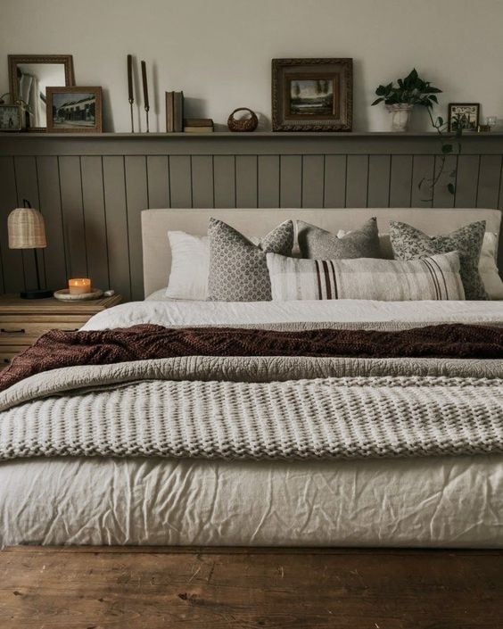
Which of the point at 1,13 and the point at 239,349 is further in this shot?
the point at 1,13

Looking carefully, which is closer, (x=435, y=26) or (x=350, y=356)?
(x=350, y=356)

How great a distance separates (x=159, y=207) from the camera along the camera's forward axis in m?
3.18

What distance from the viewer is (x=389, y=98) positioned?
2.96 metres

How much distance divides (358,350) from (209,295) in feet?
3.74

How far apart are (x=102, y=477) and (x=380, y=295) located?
1.54 m

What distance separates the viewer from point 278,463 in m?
1.09

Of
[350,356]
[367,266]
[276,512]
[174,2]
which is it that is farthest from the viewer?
[174,2]

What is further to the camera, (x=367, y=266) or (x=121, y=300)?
(x=121, y=300)

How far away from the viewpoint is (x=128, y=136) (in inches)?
119

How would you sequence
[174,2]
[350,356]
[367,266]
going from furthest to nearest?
1. [174,2]
2. [367,266]
3. [350,356]

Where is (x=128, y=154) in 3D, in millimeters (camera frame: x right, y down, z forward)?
(-660, -859, 3111)

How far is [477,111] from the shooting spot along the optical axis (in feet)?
9.97

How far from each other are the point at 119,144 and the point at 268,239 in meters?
1.08

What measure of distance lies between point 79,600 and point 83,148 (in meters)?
2.67

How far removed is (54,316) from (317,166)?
1.57 metres

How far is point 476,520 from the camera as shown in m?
1.05

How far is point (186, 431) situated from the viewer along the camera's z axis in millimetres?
1095

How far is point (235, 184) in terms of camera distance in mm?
3143

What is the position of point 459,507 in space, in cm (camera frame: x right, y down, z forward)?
(38, 35, 105)

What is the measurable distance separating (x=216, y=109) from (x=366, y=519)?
2526 millimetres

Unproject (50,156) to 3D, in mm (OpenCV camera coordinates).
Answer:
(-1084, -851, 3117)

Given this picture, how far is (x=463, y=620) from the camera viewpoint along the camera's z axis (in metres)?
0.83
